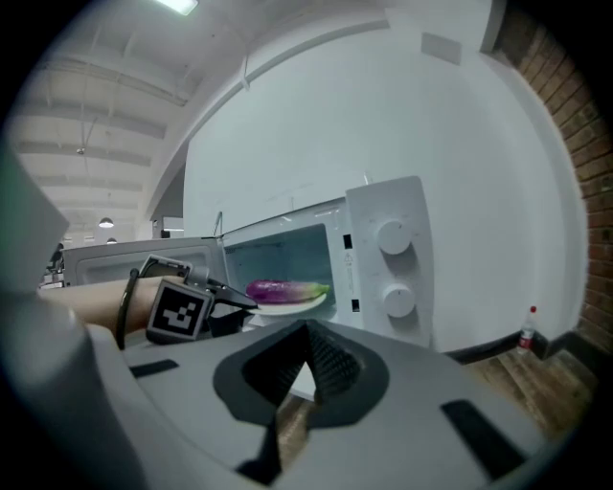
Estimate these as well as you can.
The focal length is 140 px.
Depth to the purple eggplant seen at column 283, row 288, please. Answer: The estimated depth of the purple eggplant seen at column 283, row 288 from the camera is 28.1 centimeters.
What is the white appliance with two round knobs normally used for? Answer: Heating food
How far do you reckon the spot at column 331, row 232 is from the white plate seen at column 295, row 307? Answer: In the real scene, the spot at column 331, row 232 and the white plate seen at column 295, row 307 are separated by 15.7 centimeters, point to point.
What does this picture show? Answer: A gripper's wide-angle view shows an open white microwave with a purple eggplant on a plate, while another gripper with a black-and-white square marker reaches toward it.
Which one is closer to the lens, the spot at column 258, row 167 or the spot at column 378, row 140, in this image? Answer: Of the spot at column 258, row 167 and the spot at column 378, row 140, the shallower in depth is the spot at column 378, row 140.
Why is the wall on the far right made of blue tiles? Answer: The wall on the far right is actually made of brown bricks, not blue tiles.
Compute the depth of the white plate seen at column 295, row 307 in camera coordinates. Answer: In this image, the depth of the white plate seen at column 295, row 307 is roughly 26.1 centimeters.
